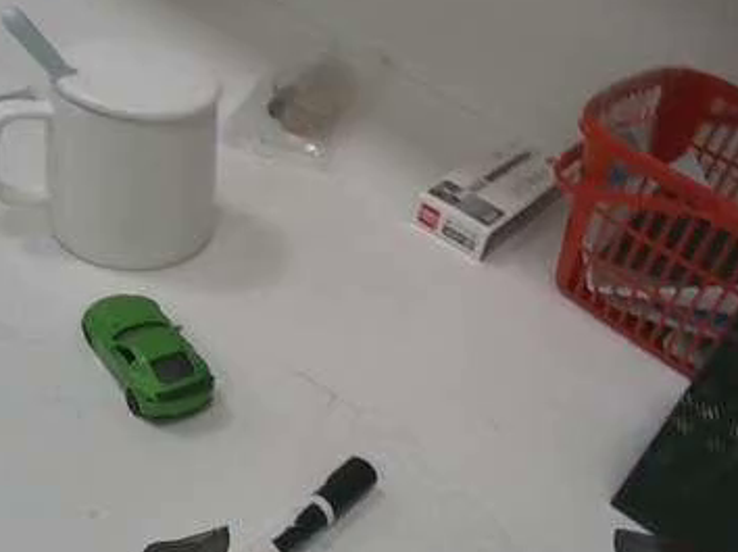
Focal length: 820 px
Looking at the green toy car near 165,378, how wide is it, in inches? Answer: Roughly 1.4 in
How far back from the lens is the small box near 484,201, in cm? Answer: Roughly 55.0 cm
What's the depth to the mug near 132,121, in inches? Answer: Roughly 15.5 in
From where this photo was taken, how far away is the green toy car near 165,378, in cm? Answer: Roughly 36.9 cm
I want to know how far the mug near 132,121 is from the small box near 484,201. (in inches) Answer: Roughly 9.7 in
